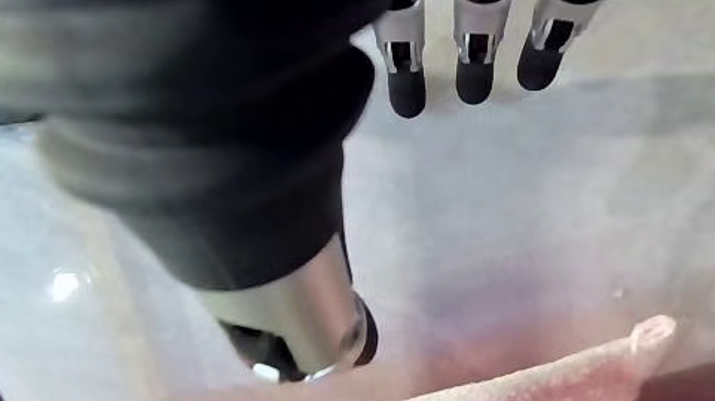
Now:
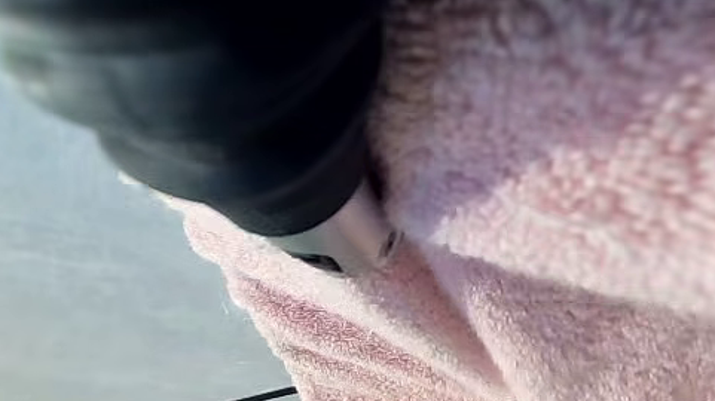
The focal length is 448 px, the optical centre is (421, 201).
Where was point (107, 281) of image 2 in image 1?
out of view
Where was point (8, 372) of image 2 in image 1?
out of view
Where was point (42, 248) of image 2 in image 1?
out of view
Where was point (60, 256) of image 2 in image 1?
out of view
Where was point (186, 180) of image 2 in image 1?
on the gripper
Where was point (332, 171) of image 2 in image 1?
on the gripper
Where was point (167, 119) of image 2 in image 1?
on the gripper
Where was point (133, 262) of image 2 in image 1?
out of view
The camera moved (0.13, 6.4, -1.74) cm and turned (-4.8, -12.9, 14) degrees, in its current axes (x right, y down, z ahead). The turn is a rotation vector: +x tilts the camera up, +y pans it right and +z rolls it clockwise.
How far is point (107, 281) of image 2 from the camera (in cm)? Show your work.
Match in image 1: out of view, so can't triangulate
Depth by eye ≈ 28.6 cm
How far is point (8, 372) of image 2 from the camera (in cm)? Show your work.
Match in image 1: out of view, so can't triangulate
Depth by eye ≈ 31.0 cm
